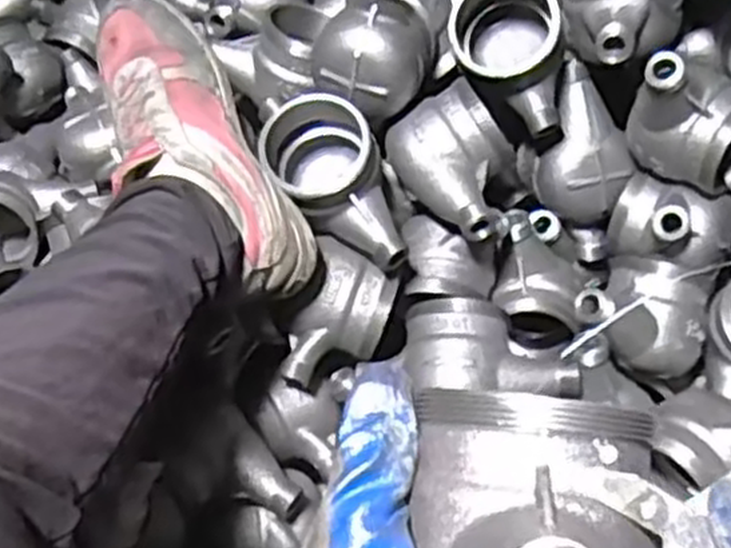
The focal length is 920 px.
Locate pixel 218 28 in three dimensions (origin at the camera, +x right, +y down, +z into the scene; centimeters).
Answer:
(-12.1, -20.2, 75.5)

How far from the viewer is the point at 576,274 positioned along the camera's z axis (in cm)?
77.0

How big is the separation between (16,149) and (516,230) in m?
0.429

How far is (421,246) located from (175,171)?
0.222 meters

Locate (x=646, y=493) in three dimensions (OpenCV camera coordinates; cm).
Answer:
(8.1, 6.3, 26.7)

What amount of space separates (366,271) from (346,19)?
181 millimetres

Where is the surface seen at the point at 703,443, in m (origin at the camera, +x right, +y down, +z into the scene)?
(0.215, 0.108, 0.590)

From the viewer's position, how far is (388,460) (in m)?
0.283

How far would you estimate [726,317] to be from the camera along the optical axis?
69.4 centimetres

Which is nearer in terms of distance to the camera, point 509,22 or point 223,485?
point 223,485

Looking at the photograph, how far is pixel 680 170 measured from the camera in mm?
668

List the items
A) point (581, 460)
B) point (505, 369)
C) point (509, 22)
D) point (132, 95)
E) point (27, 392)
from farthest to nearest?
point (509, 22) > point (505, 369) > point (132, 95) > point (27, 392) > point (581, 460)

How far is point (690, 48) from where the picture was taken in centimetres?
68.7

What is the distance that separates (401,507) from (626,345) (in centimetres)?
45.1

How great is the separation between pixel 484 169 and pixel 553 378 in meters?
0.158

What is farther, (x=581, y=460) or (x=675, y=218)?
(x=675, y=218)

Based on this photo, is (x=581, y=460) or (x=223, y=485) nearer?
(x=581, y=460)

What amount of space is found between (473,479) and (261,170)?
1.200 feet

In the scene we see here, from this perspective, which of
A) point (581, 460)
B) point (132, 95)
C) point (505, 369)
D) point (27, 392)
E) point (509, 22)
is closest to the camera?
point (581, 460)

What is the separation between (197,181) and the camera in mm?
552

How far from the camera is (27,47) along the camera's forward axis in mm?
842

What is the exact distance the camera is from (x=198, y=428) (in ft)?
2.002

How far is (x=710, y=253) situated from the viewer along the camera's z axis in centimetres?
68.4
